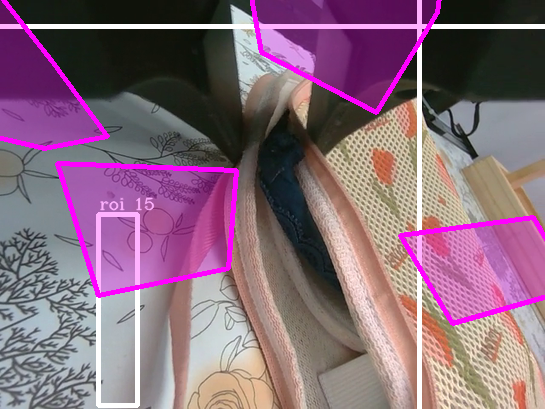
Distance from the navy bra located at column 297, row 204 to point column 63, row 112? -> My estimate is 0.088 metres.
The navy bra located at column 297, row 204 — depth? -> The navy bra located at column 297, row 204 sits about 0.129 metres away.
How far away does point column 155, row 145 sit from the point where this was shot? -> Point column 155, row 145 sits about 0.133 metres away.
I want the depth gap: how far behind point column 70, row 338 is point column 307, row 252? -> My estimate is 0.049 metres.
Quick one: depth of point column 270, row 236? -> About 0.134 metres.
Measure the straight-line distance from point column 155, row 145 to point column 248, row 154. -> About 0.037 metres.
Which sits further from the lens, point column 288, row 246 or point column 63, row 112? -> Farther: point column 288, row 246
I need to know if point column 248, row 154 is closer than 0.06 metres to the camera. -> No.
